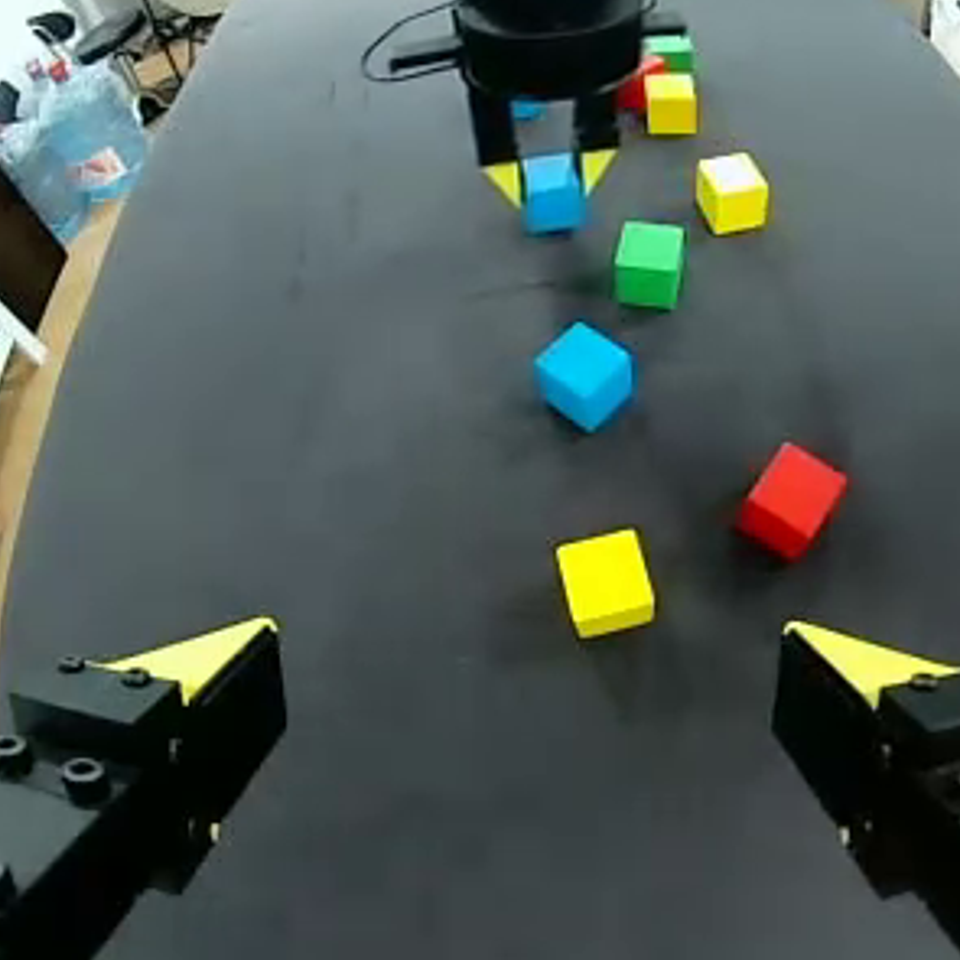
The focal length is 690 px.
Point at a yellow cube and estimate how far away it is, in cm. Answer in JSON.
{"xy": [606, 580], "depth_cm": 24.2}
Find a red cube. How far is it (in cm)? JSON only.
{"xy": [789, 502], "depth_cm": 24.6}
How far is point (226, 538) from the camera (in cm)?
30.7
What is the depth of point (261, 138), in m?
0.499
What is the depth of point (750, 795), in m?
0.213
